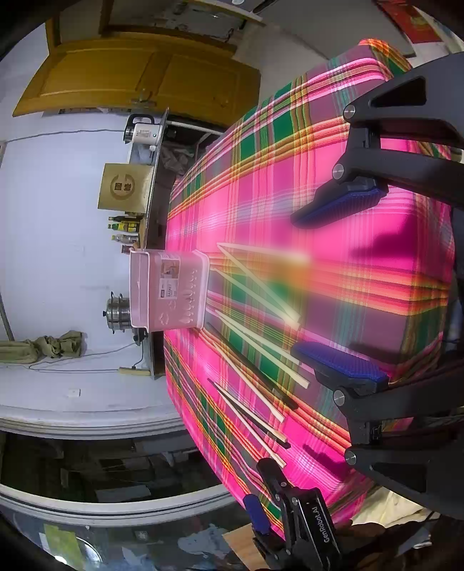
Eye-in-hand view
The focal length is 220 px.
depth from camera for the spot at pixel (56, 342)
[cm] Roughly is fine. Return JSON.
{"answer_cm": 129}
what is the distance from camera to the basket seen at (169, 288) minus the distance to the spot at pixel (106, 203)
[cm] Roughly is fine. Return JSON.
{"answer_cm": -67}
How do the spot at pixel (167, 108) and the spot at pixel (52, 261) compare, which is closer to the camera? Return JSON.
{"answer": "spot at pixel (167, 108)"}
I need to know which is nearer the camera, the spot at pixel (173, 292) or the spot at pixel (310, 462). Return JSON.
{"answer": "spot at pixel (310, 462)"}
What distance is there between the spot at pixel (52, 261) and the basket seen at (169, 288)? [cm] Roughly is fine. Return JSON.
{"answer_cm": 162}
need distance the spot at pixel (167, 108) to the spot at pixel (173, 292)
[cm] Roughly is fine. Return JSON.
{"answer_cm": 136}
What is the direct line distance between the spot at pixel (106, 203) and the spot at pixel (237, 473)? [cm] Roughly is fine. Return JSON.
{"answer_cm": 136}
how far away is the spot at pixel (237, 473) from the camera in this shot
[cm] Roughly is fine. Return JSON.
{"answer_cm": 32}
